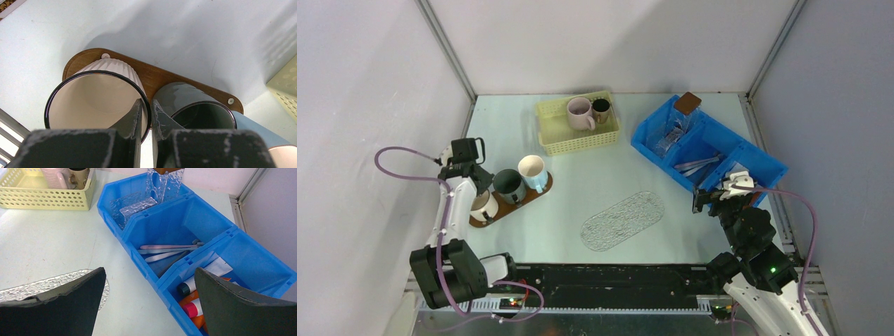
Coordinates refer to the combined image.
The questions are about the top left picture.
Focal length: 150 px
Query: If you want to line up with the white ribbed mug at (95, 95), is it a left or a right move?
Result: Left, no doubt.
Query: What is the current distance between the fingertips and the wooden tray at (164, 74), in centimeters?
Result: Something like 8.8 centimeters.
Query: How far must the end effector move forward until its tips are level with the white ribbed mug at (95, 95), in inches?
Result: About 1.7 inches, forward only.
